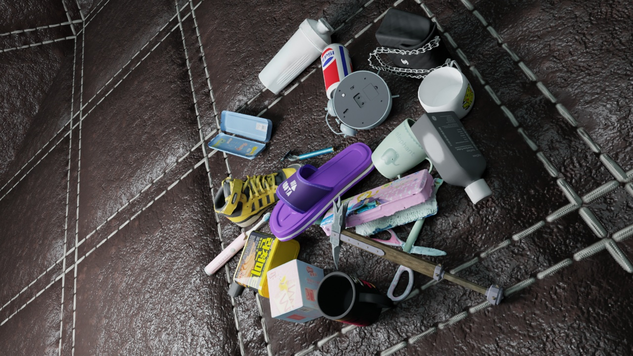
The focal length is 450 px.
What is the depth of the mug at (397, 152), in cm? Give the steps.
Endpoints: (374, 164), (418, 140)
Real size: about 9.7 cm
Apparent size = sqrt((418 - 374)^2 + (164 - 140)^2) = 50 px
Distance from the camera = focal length * real size / apparent size = 450 * 9.7 / 50 = 87.3 cm
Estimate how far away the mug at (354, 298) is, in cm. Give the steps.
Endpoints: (322, 280), (392, 306)
Real size: about 13.3 cm
Apparent size = sqrt((392 - 322)^2 + (306 - 280)^2) = 75 px
Distance from the camera = focal length * real size / apparent size = 450 * 13.3 / 75 = 79.8 cm
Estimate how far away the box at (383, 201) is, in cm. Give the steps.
Endpoints: (319, 225), (433, 182)
Real size: about 23.3 cm
Apparent size = sqrt((433 - 319)^2 + (225 - 182)^2) = 122 px
Distance from the camera = focal length * real size / apparent size = 450 * 23.3 / 122 = 85.9 cm
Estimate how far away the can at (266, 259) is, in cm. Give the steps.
Endpoints: (259, 231), (235, 297)
Real size: about 15.1 cm
Apparent size = sqrt((259 - 235)^2 + (297 - 231)^2) = 70 px
Distance from the camera = focal length * real size / apparent size = 450 * 15.1 / 70 = 97.1 cm
